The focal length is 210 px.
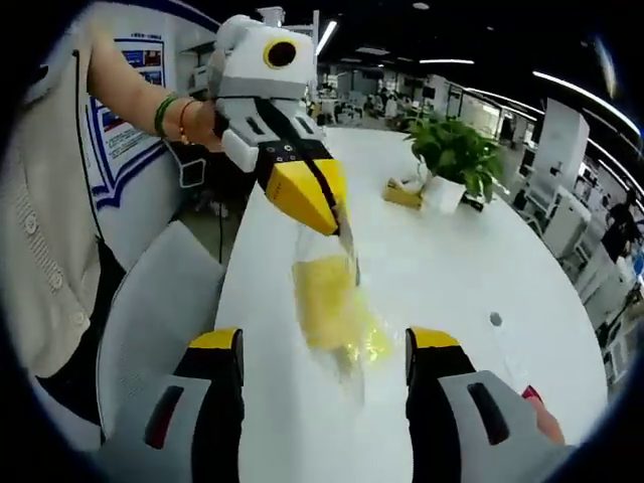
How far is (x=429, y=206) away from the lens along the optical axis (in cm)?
68.2

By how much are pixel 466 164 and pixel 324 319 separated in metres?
0.64

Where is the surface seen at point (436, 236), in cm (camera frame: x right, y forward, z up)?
(33.1, 56.3, 0.6)

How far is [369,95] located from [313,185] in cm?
611.3

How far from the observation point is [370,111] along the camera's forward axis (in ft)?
16.49

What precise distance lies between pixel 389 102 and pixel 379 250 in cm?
587.1

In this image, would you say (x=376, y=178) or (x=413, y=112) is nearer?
(x=376, y=178)

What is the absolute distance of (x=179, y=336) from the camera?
292 mm

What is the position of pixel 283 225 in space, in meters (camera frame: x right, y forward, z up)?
(-0.111, 0.582, 0.036)

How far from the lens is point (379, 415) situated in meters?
0.24

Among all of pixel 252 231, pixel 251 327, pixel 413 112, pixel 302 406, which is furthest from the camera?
pixel 413 112

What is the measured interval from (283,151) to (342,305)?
104 millimetres

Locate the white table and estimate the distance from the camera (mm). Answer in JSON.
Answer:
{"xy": [452, 273], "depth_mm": 457}

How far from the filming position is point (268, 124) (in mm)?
133

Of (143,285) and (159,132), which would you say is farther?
(143,285)

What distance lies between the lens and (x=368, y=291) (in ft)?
1.39

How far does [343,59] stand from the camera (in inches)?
159.01

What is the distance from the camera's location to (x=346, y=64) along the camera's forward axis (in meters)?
4.15
